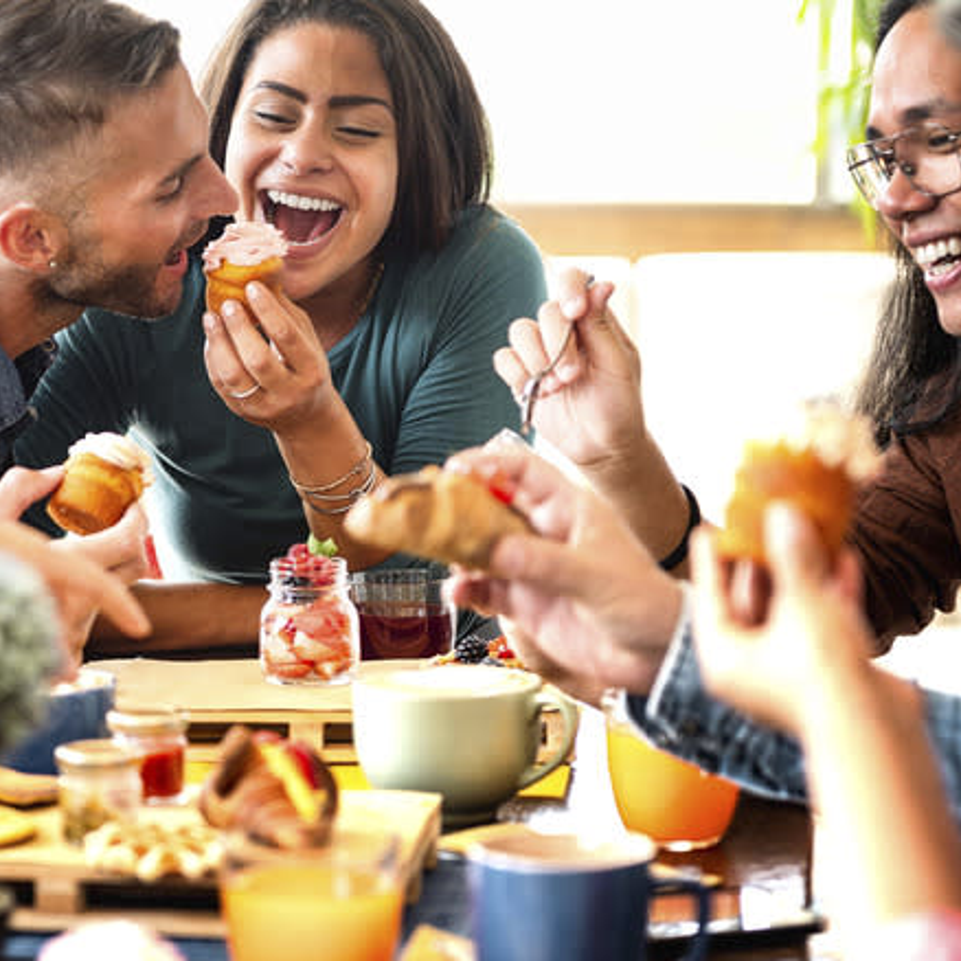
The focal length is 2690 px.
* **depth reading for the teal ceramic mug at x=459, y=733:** 1.74m
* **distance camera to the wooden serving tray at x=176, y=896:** 1.53m
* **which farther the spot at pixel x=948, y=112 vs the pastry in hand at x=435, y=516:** the spot at pixel x=948, y=112
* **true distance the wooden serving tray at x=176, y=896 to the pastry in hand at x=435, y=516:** 0.27m
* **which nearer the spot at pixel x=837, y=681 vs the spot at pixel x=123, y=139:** the spot at pixel x=837, y=681
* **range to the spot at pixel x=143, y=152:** 2.55m
